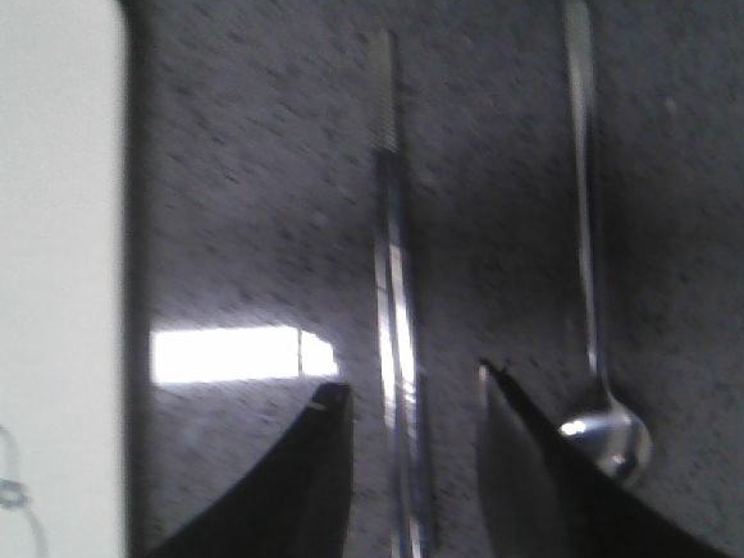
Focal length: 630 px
Query: Quick one, camera's view: which side of the steel spoon at (592, 257) is farther from the gripper, right or left?
Result: right
Query: If I drag the steel spoon at (592, 257) straight away from the flat steel chopsticks at (395, 348), which way does it move in the image, left or right?
Result: right
